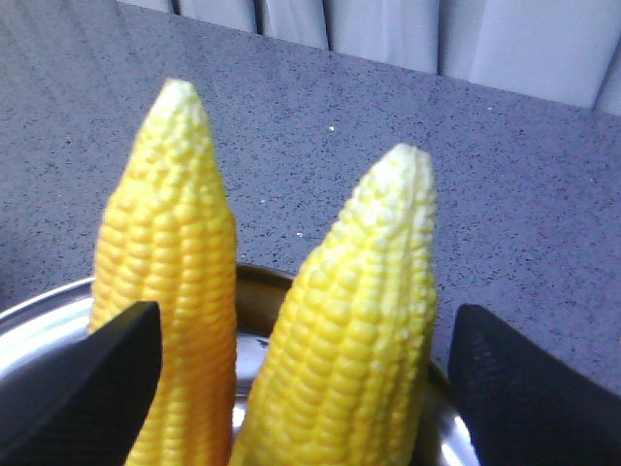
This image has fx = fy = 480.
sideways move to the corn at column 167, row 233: left: 3.7 cm
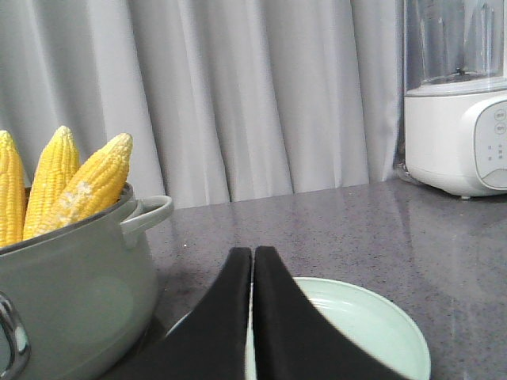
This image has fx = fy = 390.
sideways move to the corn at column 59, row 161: left: 20.0 cm
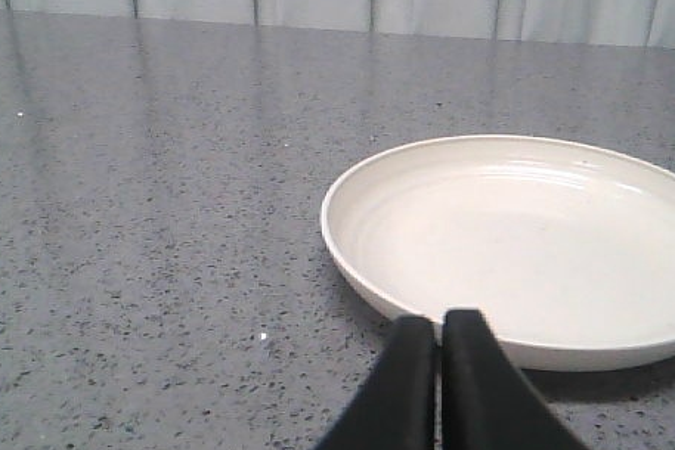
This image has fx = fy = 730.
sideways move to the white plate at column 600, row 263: right: 8.0 cm
